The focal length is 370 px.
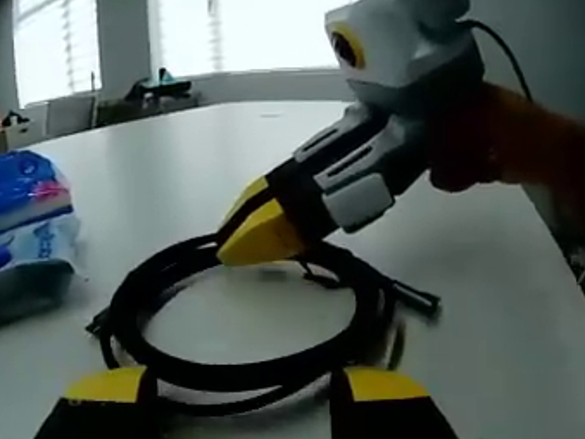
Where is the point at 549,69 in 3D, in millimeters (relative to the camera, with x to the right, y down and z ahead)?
(1647, -877, 1717)

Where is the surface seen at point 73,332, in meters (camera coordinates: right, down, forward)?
(-0.113, 0.062, 0.160)

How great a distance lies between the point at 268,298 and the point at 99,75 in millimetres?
3775

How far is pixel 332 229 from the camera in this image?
190 millimetres

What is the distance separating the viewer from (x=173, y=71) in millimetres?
2833

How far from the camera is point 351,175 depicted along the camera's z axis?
0.587 feet

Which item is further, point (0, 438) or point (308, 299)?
point (308, 299)

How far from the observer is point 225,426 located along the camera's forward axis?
119 millimetres

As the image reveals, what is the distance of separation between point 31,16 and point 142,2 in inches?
83.11

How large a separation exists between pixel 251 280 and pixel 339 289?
0.05m

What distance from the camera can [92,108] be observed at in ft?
7.79

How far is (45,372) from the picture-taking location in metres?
0.13

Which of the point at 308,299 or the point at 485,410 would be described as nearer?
the point at 485,410

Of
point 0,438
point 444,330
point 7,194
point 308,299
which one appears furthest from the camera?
point 7,194

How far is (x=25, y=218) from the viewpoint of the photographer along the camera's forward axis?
259mm

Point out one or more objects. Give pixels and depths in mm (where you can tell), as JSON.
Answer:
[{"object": "white table", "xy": [492, 330], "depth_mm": 162}, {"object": "black cable coil", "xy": [245, 310]}]

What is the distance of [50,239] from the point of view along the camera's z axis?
20.9 centimetres

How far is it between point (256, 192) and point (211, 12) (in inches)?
113.02
